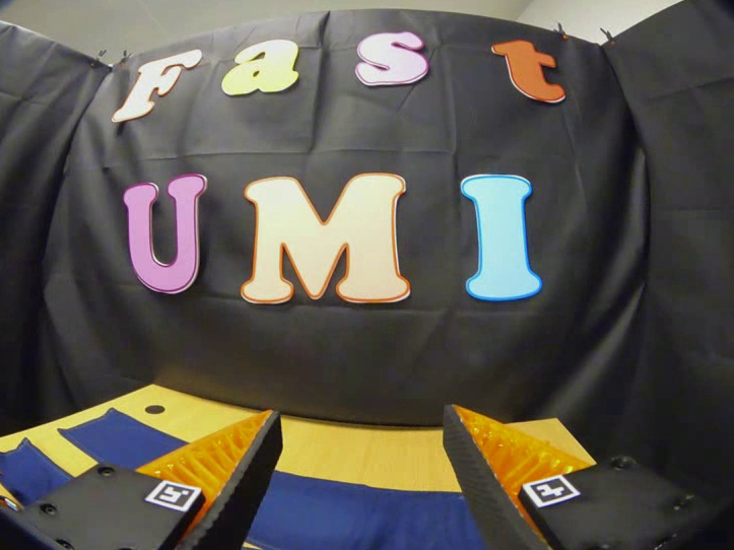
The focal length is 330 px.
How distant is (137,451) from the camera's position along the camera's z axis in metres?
0.40

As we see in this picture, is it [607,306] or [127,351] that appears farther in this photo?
[127,351]

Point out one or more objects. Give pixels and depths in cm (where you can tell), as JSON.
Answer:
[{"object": "black cloth wall", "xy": [363, 353], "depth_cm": 61.8}, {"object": "legs", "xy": [109, 435]}]

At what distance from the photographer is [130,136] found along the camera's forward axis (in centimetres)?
64.2

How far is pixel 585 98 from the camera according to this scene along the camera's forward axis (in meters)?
0.63

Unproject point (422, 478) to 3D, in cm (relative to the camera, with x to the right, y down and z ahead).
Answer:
(9.4, 38.7, 43.7)

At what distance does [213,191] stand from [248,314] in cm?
31.9

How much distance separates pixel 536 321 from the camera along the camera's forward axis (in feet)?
1.94

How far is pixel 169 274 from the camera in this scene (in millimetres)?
640

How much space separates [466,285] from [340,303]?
0.814ft

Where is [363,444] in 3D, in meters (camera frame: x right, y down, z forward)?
(-0.005, 0.377, 0.552)

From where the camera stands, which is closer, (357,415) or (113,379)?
(357,415)

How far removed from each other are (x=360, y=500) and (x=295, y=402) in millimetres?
322

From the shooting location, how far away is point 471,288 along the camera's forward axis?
605 millimetres

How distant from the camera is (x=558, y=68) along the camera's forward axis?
648mm

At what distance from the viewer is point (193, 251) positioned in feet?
2.08

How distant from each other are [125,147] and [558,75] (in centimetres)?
126.0
